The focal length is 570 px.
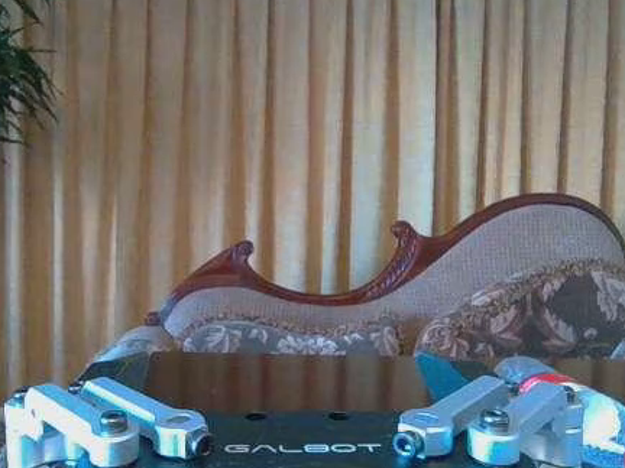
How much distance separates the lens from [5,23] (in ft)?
7.800

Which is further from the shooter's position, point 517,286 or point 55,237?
point 55,237

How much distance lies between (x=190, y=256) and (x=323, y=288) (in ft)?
2.022

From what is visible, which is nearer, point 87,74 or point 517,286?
point 517,286

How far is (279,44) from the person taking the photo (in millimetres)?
2510

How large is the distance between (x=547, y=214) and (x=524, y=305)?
422 millimetres

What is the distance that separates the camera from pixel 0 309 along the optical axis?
243.2 centimetres

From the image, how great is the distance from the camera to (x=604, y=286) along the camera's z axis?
5.992 feet

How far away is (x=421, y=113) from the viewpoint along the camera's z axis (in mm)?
2554

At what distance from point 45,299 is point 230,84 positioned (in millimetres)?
1282

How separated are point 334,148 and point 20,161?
1407 millimetres

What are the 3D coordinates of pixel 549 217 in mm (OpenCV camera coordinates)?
(820, -59, 2070)

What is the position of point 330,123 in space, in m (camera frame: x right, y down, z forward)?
(0.075, -0.494, 2.548)

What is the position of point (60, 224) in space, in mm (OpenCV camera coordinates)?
(-1129, -43, 2442)

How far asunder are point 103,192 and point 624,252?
2084 millimetres

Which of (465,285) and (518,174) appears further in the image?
(518,174)

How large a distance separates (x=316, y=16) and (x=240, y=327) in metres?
1.489

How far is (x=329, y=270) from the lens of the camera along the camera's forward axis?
2587mm

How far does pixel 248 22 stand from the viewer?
2.492 metres

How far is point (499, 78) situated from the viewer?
265.1 cm

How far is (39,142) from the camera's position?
2.428 m
